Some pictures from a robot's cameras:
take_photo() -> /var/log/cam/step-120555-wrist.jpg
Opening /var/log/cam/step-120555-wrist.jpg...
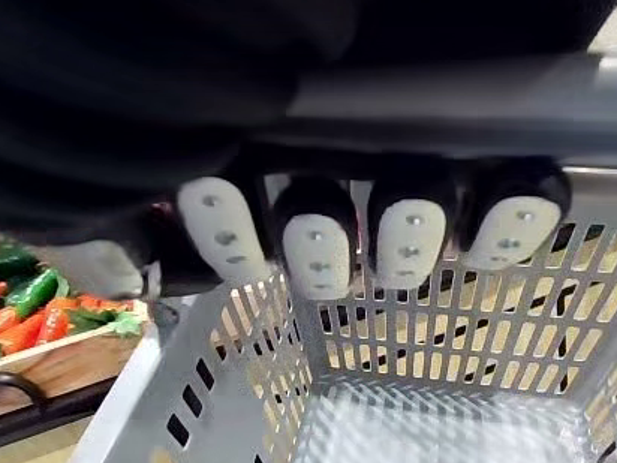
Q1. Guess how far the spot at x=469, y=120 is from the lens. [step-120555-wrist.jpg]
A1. 67 millimetres

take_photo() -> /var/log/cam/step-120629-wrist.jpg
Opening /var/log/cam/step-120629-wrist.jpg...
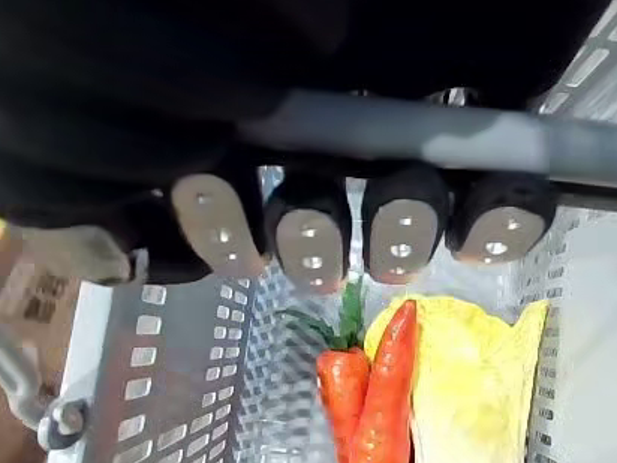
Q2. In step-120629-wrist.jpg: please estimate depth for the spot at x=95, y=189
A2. 66 millimetres

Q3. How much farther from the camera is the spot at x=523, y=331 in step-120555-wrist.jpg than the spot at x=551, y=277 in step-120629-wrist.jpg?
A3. 95 millimetres

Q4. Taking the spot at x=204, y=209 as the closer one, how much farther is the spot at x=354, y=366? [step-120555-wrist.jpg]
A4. 297 millimetres

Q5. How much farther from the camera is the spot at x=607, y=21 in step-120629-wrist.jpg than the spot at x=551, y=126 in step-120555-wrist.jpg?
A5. 160 millimetres

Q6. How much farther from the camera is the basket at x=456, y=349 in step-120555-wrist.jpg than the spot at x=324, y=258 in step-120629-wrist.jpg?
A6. 263 millimetres

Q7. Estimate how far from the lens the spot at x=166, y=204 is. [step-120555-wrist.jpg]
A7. 84 millimetres

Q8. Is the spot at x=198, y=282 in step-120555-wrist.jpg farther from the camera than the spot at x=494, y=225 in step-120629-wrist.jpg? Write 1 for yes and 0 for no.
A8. 1

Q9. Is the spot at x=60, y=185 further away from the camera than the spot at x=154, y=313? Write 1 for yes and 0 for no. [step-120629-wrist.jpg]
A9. 0

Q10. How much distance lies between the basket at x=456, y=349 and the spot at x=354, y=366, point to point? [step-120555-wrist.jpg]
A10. 86 millimetres

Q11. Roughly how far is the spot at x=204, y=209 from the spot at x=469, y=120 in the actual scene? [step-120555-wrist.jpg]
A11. 44 millimetres

